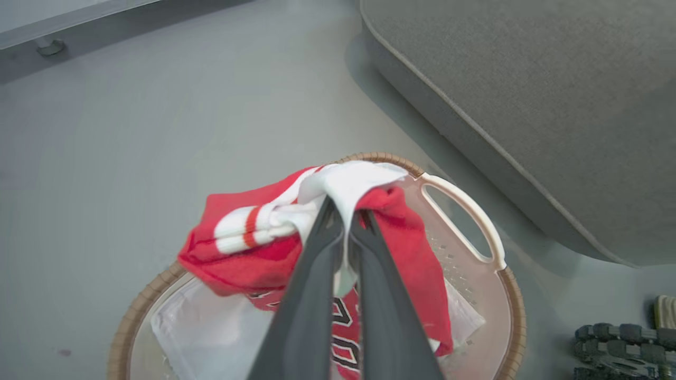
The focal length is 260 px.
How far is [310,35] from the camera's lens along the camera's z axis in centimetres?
52.3

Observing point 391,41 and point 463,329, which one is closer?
point 463,329

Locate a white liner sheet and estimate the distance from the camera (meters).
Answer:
(200, 327), 0.203 meters

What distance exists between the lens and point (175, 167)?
35.7cm

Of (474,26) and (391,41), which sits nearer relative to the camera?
(474,26)

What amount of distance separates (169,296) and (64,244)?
9.29 inches

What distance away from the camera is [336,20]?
560 millimetres

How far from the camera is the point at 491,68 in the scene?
29.9cm

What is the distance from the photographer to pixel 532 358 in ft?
1.189

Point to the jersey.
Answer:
[247,258]

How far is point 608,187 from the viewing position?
0.909 ft

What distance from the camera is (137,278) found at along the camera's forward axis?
29.6 cm

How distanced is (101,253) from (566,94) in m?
0.554

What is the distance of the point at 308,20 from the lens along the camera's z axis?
53.9 centimetres

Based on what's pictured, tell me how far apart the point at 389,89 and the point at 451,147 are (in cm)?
16.4

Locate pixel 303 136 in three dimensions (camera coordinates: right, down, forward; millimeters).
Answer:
(-58, -72, 424)

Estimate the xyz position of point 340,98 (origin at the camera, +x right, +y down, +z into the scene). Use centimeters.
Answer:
(0.2, -15.0, 47.4)

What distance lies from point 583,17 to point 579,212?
0.752 feet

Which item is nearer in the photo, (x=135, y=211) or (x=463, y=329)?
(x=463, y=329)
